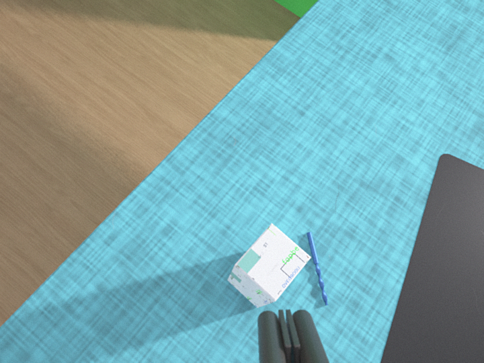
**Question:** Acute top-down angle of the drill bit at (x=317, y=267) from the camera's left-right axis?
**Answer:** Approximately 80°.

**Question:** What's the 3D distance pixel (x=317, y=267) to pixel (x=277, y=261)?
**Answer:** Approximately 9 centimeters.

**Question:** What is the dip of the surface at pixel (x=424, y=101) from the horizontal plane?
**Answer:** Approximately 0°.

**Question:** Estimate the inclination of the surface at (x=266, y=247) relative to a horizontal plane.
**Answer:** Approximately 0°.

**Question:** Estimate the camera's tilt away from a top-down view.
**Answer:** Approximately 22°.

